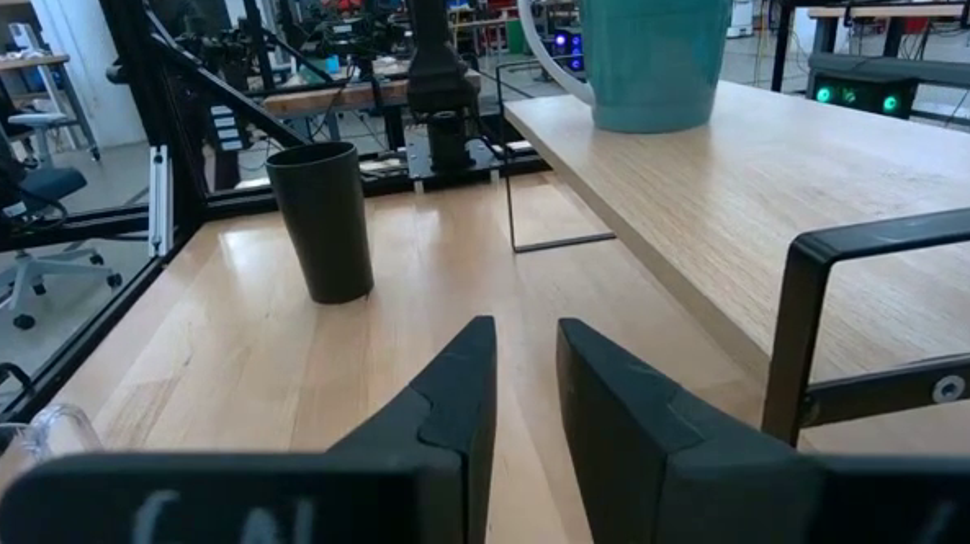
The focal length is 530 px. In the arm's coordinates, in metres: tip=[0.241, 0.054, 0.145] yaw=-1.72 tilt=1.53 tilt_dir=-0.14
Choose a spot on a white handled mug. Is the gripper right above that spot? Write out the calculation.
White handled mug: at (648, 38)
Where the gripper would land: below the picture
Error right in the picture ≈ 0.091 m
Error up in the picture ≈ 0.232 m
Picture right, in the arm's axes = (cos(yaw), sin(yaw)) = (cos(-1.72), sin(-1.72)) = (-0.149, -0.989)
Picture up, in the arm's axes = (-sin(yaw), cos(yaw)) = (0.989, -0.149)
Move = error right × picture right + error up × picture up = 0.091 × (-0.149, -0.989) + 0.232 × (0.989, -0.149) = (0.216, -0.125) m
New position = tip + move = (0.241, 0.054) + (0.216, -0.125) = (0.457, -0.071) m
Distance to move = √(0.216² + (-0.125)²) = 0.250 m
Lined up (within 0.02 m)? 0.250 ≥ 0.02, so no
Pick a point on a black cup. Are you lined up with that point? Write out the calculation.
Black cup: at (321, 216)
Where the gripper would land: below the picture
Error right in the picture ≈ -0.157 m
Error up in the picture ≈ 0.330 m
Picture right, in the arm's axes = (cos(yaw), sin(yaw)) = (cos(-1.72), sin(-1.72)) = (-0.149, -0.989)
Picture up, in the arm's axes = (-sin(yaw), cos(yaw)) = (0.989, -0.149)
Move = error right × picture right + error up × picture up = -0.157 × (-0.149, -0.989) + 0.330 × (0.989, -0.149) = (0.350, 0.106) m
New position = tip + move = (0.241, 0.054) + (0.350, 0.106) = (0.591, 0.160) m
Distance to move = √(0.350² + 0.106²) = 0.366 m
Lined up (within 0.02 m)? 0.366 ≥ 0.02, so no
